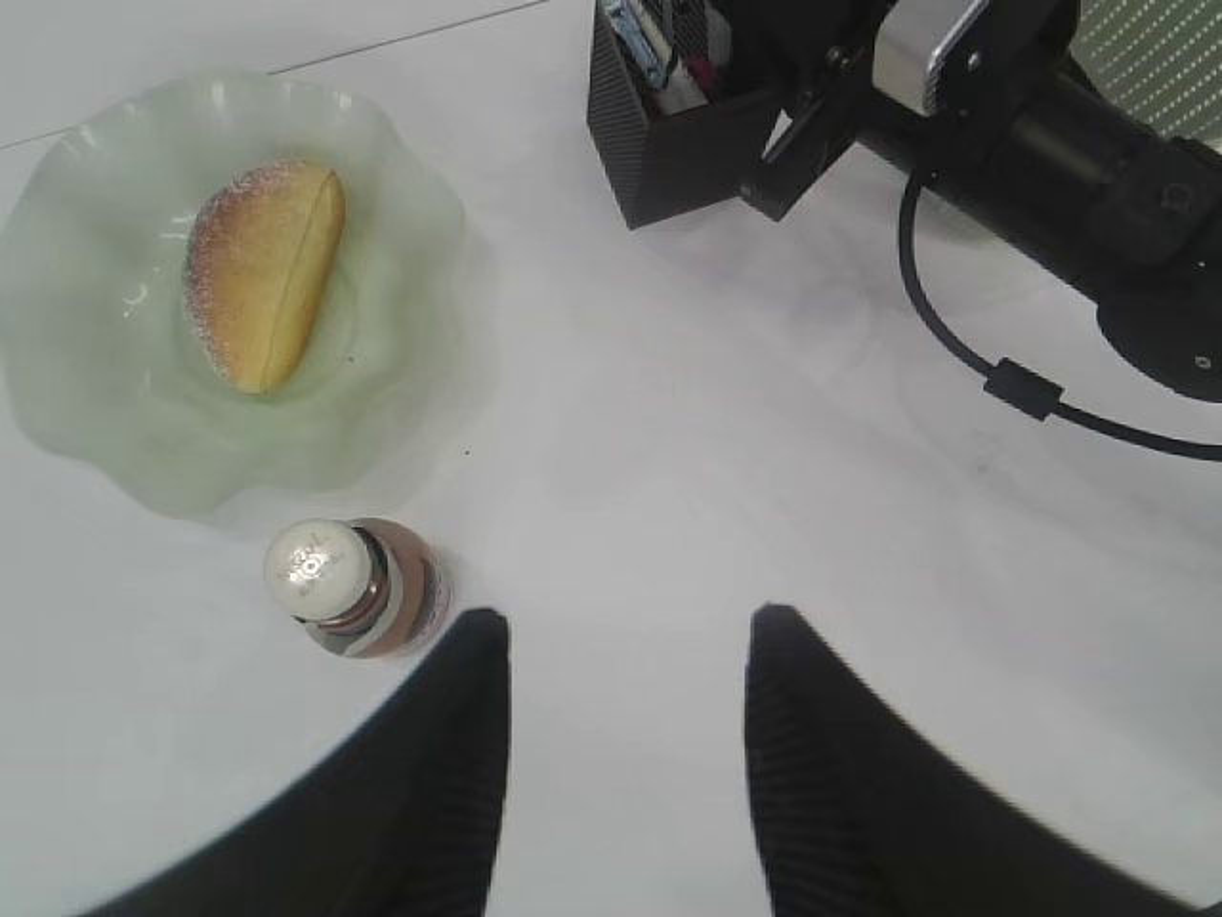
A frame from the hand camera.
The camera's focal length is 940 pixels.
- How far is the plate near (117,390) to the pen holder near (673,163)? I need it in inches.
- about 11.4 inches
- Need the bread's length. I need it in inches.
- about 4.3 inches
